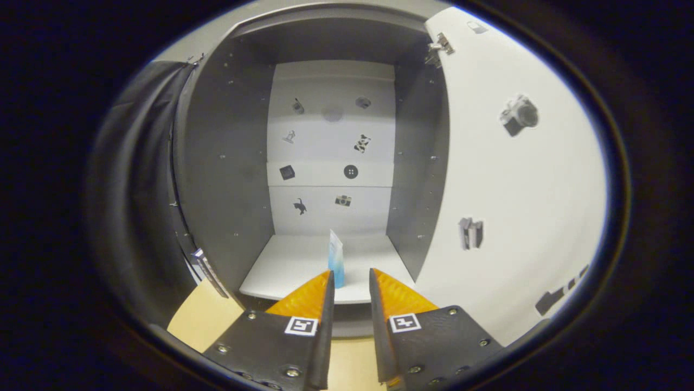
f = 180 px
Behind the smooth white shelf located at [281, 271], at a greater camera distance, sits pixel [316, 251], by 8.7 centimeters.
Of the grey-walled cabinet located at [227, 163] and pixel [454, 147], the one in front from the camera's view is pixel [454, 147].
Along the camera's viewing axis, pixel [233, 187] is 27.8 centimeters out.
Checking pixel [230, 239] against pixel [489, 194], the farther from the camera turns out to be pixel [230, 239].
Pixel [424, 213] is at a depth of 28.6 centimeters.
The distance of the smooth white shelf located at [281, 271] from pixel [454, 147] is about 39.7 centimeters.
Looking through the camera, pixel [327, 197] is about 48.3 centimeters away.
